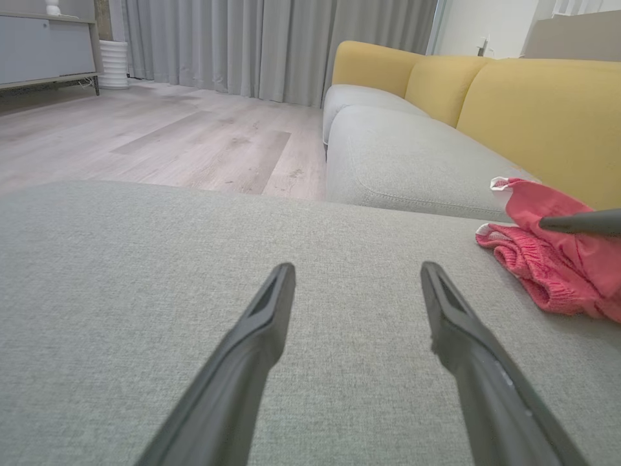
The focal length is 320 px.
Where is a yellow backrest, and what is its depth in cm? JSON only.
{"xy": [576, 117], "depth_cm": 83.2}
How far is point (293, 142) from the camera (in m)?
2.061
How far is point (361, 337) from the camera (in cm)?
21.0
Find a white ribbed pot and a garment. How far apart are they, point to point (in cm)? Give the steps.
White ribbed pot: pixel (112, 49), depth ~ 238.4 cm
Garment: pixel (587, 274), depth ~ 25.4 cm
Difference across the image ~ 262.5 cm
Depth difference = 238.4 - 25.4 = 213.0 cm
Distance = sqrt(difference across the image**2 + depth difference**2) = sqrt(262.5**2 + 213.0**2) = 338.0 cm
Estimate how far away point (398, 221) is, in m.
0.392
